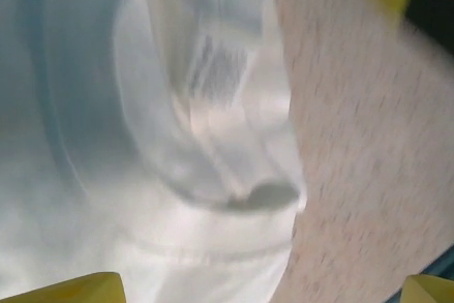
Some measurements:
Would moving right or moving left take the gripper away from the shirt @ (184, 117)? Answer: right
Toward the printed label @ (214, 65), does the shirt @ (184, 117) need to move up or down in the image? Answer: up
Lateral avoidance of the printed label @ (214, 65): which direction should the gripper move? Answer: right
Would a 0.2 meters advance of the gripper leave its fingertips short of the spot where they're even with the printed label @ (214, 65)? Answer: no
